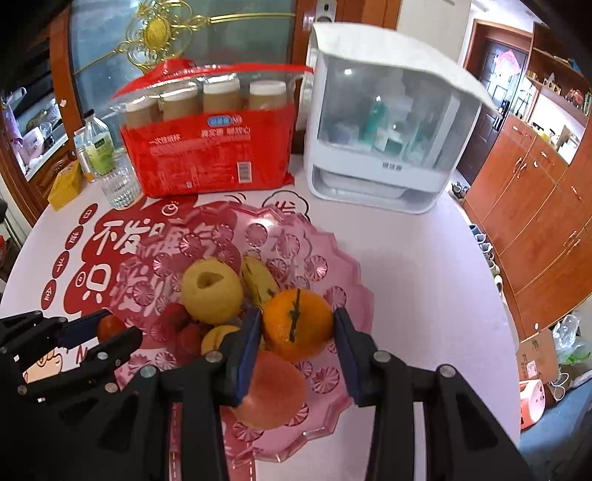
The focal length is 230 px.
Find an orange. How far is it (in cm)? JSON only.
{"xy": [297, 326], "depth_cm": 9.9}
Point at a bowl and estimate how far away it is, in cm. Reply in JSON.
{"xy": [332, 252], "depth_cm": 24.2}
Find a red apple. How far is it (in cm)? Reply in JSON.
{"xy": [272, 389], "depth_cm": 13.7}
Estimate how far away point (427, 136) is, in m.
0.264
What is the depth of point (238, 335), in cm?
9.0
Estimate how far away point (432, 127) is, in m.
0.252
